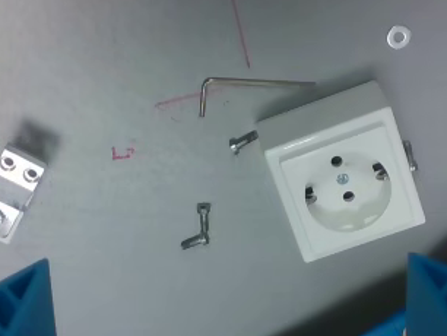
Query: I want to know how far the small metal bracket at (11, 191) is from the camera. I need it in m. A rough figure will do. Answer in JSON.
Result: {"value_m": 0.44}
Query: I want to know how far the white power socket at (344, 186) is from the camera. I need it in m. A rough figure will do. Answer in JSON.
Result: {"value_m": 0.43}
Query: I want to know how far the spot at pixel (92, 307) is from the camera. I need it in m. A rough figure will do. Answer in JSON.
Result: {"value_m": 0.49}
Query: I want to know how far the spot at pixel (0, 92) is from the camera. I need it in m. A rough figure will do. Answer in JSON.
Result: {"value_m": 0.44}
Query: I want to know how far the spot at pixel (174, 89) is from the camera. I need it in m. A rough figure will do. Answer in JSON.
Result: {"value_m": 0.44}
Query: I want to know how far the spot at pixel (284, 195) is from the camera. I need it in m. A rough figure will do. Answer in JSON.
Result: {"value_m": 0.42}
